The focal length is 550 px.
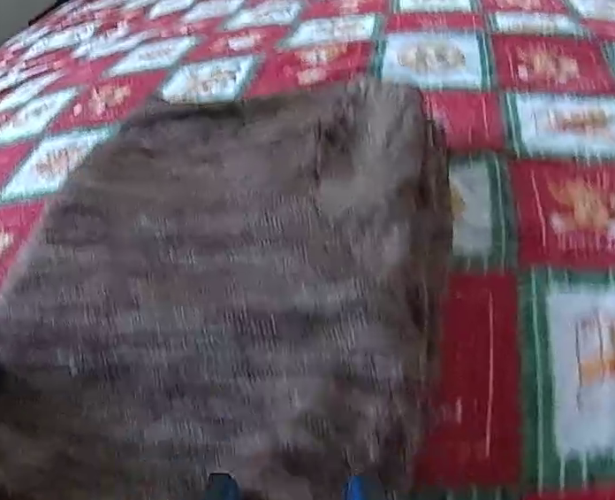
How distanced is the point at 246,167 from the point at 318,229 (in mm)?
67

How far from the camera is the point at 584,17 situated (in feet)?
1.51

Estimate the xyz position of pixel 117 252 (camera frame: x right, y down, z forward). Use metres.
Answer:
(-0.079, -0.001, 0.218)

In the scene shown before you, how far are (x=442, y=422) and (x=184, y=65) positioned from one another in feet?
1.42

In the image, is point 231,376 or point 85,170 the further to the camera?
point 85,170

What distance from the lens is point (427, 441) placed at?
15.6 cm

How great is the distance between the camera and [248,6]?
628mm

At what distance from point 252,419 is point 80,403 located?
6.9 cm

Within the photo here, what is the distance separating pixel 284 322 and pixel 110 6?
0.96m

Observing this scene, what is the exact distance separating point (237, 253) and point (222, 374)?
0.178ft

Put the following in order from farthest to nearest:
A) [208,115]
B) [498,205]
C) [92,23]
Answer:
[92,23]
[208,115]
[498,205]

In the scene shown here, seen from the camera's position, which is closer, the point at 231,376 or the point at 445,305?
the point at 231,376

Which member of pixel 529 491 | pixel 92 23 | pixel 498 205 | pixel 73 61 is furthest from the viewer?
pixel 92 23

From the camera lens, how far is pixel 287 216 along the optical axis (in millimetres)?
212

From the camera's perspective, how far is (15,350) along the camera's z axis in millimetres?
191

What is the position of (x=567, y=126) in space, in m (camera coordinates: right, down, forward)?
(0.157, -0.081, 0.302)

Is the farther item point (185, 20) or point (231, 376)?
point (185, 20)

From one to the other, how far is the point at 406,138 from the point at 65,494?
193 mm

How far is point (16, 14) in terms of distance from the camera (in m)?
1.76

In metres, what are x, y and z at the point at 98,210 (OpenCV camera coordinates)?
(-0.096, -0.021, 0.240)

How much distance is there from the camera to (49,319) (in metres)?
0.20

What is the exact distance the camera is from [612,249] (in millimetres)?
211

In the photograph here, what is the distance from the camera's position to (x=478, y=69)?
1.238 ft
